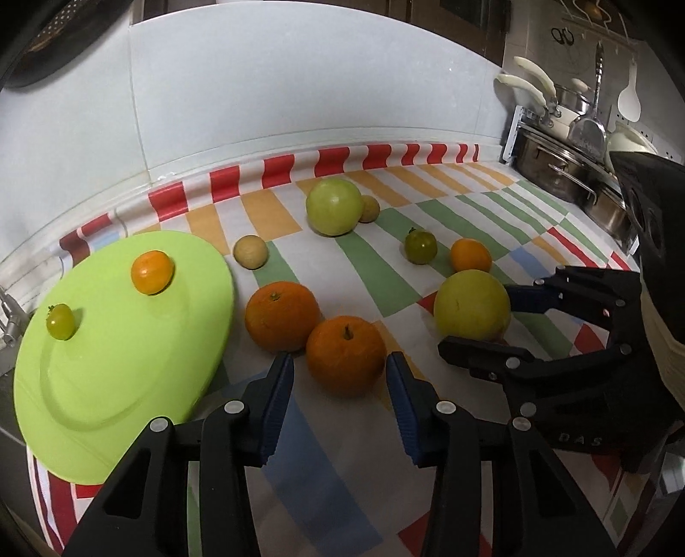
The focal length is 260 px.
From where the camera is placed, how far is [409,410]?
78 millimetres

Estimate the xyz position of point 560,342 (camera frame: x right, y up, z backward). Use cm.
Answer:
(17.8, -4.1, -15.3)

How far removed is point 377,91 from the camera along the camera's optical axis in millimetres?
287

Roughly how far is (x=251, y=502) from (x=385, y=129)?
43.7cm

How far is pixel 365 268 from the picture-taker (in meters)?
0.20

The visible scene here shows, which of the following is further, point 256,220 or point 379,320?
point 256,220

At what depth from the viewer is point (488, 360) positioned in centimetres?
11.1

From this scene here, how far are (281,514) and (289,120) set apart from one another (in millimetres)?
359

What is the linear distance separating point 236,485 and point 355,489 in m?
0.07

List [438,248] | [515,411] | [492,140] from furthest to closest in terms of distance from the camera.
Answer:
[492,140], [438,248], [515,411]

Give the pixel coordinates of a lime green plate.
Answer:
[106,368]

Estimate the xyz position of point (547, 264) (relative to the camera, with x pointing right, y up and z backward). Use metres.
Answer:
(0.231, 0.030, -0.224)

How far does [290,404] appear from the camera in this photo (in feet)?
0.41

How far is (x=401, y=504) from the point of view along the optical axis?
0.09 metres

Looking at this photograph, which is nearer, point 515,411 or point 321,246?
point 515,411

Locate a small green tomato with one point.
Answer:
(60, 321)

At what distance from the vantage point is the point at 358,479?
99mm

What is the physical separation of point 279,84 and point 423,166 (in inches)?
10.17

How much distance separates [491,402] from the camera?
12.5cm
